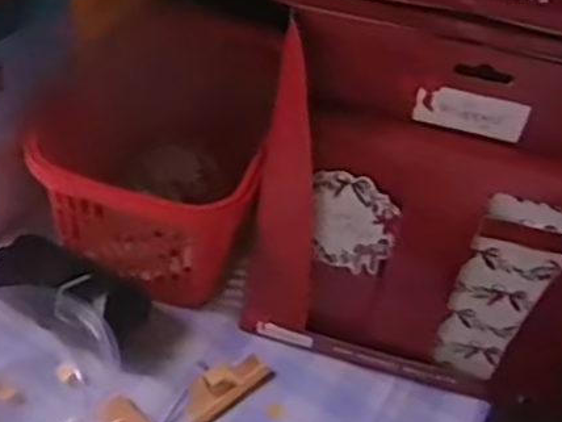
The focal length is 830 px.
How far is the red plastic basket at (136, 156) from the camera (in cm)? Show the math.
Endpoints: (164, 6), (164, 303)
Physical span ≈ 21.7 cm
Span in the image = 303 - 6 = 297 px
Distance from the camera = focal length · physical span / span in the image = 830 · 21.7 / 297 = 60.6 cm
